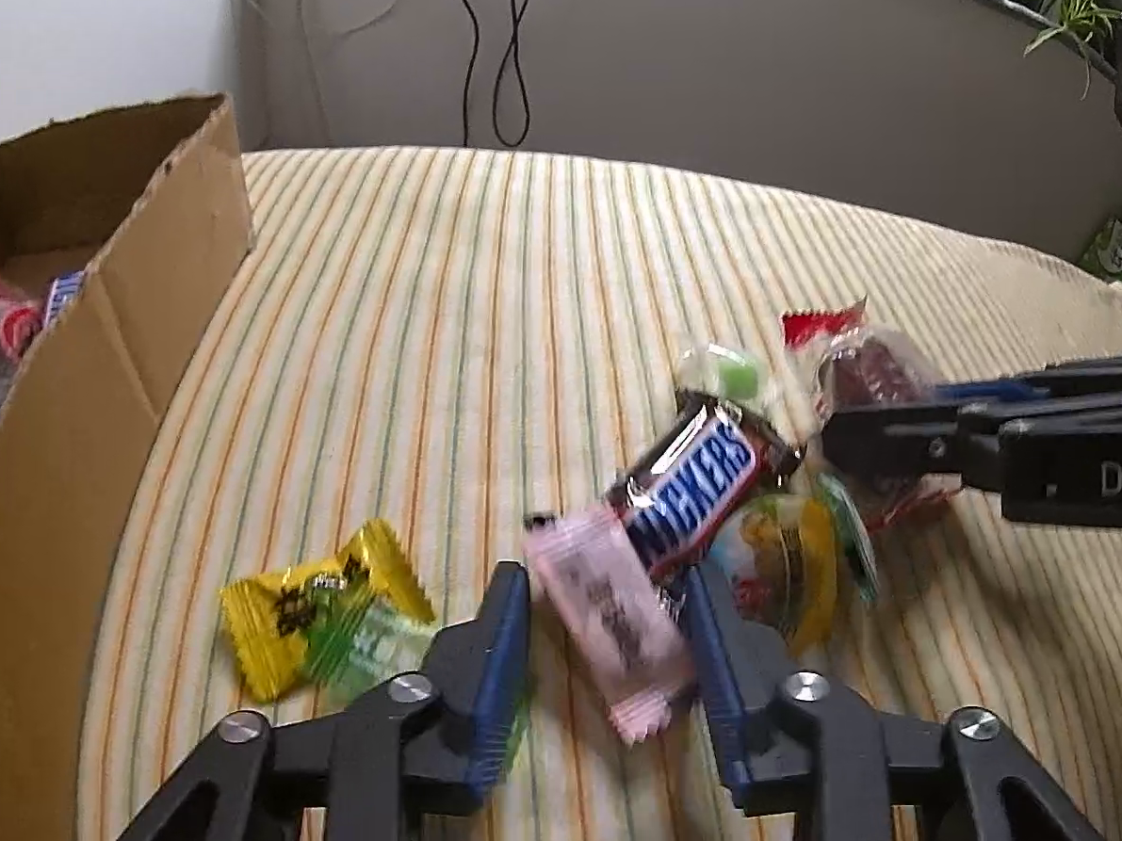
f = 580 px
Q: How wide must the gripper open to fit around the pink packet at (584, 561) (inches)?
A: 0.8
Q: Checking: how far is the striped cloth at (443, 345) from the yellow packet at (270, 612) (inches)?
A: 3.8
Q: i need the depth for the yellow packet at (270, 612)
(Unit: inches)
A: 4.2
